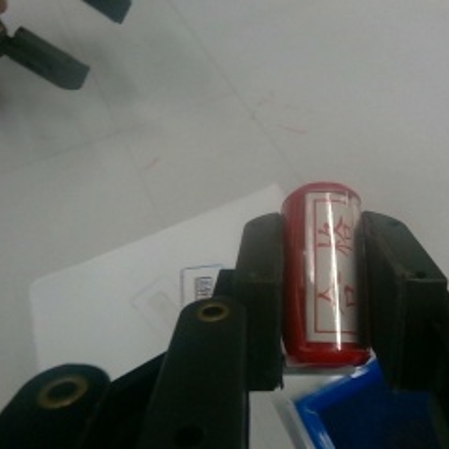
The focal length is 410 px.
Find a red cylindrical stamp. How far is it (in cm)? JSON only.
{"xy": [322, 335], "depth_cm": 8.4}
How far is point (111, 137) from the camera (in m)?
0.28
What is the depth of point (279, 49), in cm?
34.5
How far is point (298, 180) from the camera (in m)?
0.27
